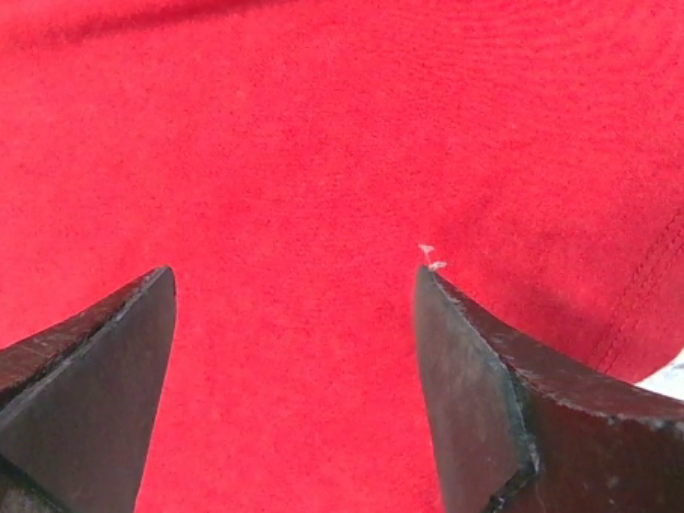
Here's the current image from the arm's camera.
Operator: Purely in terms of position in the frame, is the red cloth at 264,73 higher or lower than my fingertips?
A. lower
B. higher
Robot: B
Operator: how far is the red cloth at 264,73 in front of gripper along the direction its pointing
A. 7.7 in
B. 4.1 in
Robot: B
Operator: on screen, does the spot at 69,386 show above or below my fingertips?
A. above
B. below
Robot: B
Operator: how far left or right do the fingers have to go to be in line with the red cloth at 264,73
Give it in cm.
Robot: Left 1.4 cm.
